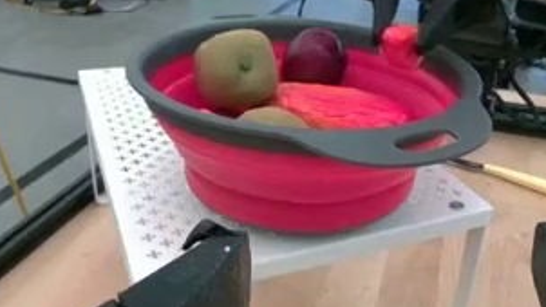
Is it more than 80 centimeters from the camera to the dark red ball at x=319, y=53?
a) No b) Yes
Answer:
a
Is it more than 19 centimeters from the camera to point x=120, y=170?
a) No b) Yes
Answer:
b
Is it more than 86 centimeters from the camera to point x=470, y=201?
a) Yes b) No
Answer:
b
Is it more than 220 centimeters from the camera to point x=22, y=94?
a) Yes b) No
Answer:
a
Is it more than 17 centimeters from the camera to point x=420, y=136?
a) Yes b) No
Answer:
a
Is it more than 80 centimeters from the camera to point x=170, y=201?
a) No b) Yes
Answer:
a
